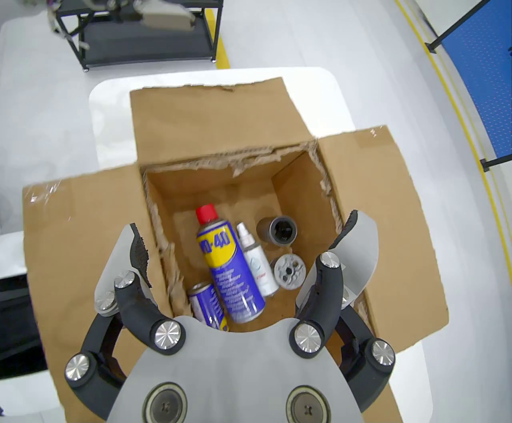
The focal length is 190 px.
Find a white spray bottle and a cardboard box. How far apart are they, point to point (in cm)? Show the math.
White spray bottle: at (253, 251), depth ~ 33.8 cm
Cardboard box: at (239, 149), depth ~ 23.7 cm
Gap across the image ~ 15.1 cm
Depth gap = 33.8 - 23.7 = 10.1 cm
Distance = sqrt(gap across the image**2 + depth gap**2) = sqrt(15.1**2 + 10.1**2) = 18.2 cm
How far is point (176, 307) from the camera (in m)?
0.205
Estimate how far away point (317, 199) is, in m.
0.284
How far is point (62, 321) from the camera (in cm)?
17.0
